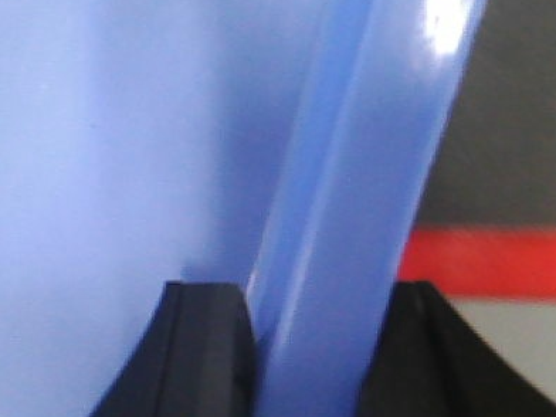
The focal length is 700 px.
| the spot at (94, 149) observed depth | 13.5cm |
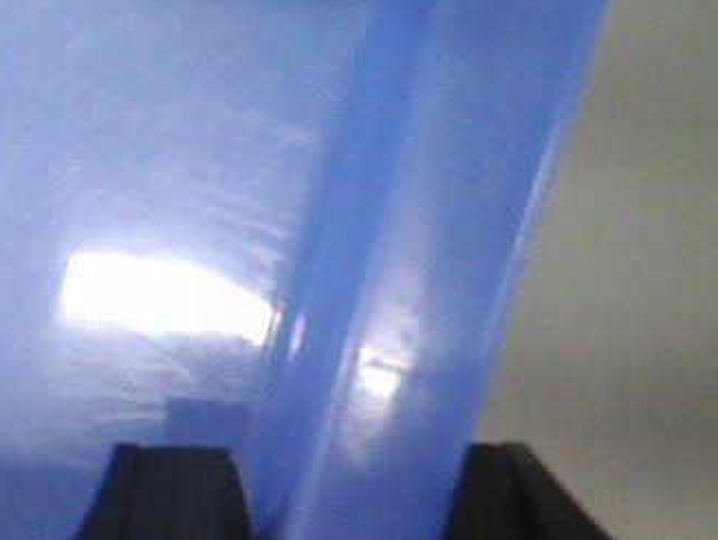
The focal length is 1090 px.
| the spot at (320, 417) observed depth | 9.7cm |
